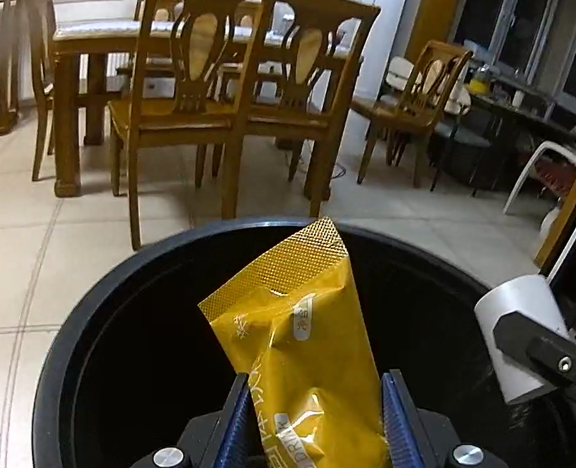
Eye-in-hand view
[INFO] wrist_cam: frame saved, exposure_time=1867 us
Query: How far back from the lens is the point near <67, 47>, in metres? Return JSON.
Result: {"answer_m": 1.34}
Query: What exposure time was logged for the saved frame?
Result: 1867 us
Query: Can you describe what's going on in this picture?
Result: A gripper is holding a shiny yellow packet over a round black container on a tiled floor. Behind it are wooden chairs with carved backs around a table, with more furniture off to the right.
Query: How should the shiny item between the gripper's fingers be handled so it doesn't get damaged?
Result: Hold it with a light, steady grip, since thin wrappers crumple and tear easily.
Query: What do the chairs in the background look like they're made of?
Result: Brown varnished wood
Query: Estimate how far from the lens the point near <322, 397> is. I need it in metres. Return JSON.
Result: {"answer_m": 0.11}
